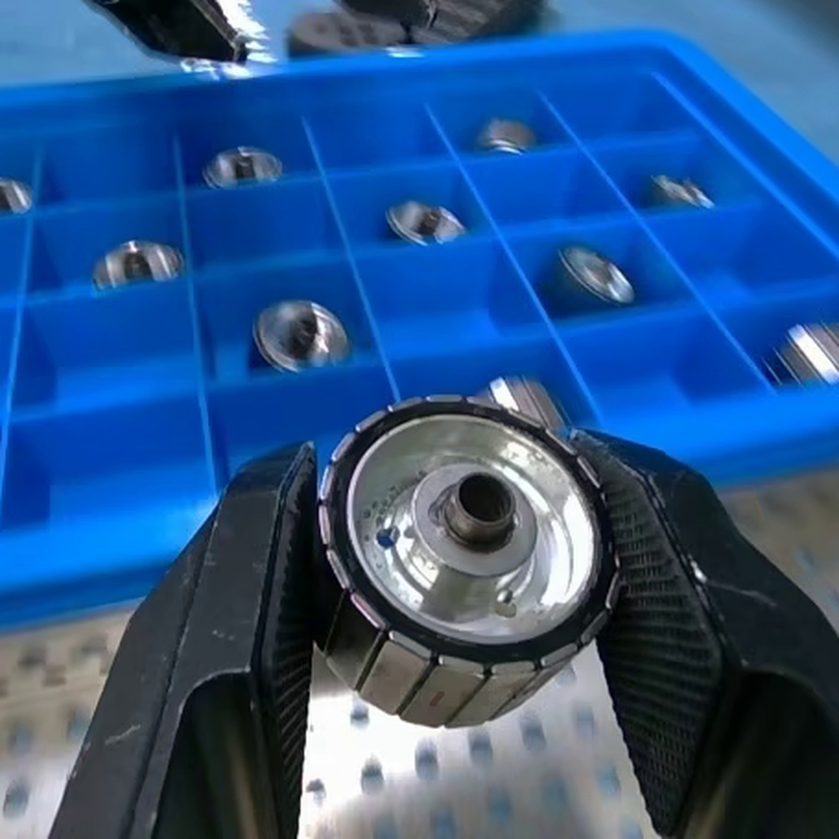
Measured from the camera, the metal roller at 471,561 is 7.5 cm away.
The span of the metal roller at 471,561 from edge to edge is 3.2 cm.
